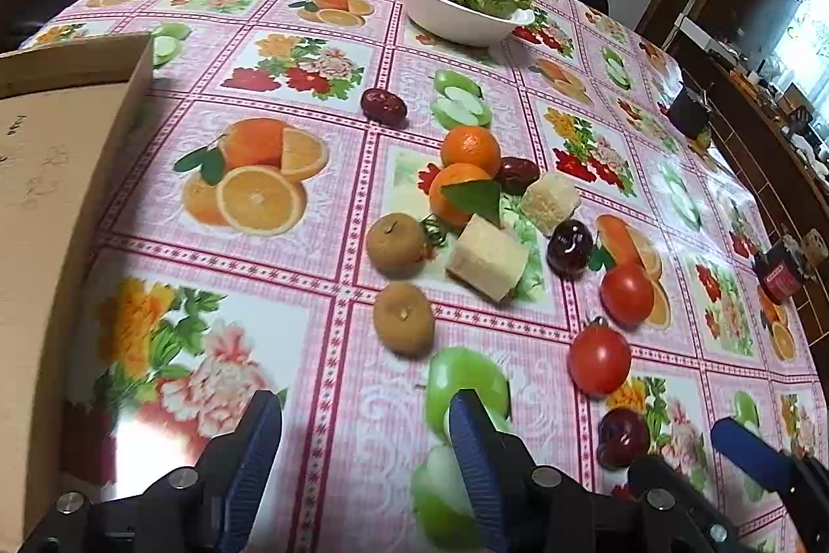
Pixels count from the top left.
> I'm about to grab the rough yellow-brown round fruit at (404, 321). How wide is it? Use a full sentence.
The width of the rough yellow-brown round fruit at (404, 321) is 2.4 cm.
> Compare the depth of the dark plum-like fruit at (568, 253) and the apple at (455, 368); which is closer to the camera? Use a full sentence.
In the depth comparison of the dark plum-like fruit at (568, 253) and the apple at (455, 368), the closer one is the apple.
